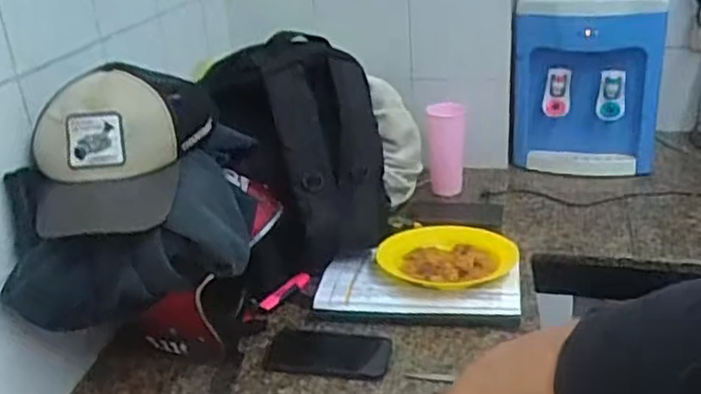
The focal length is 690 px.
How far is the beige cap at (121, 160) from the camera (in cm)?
80.2
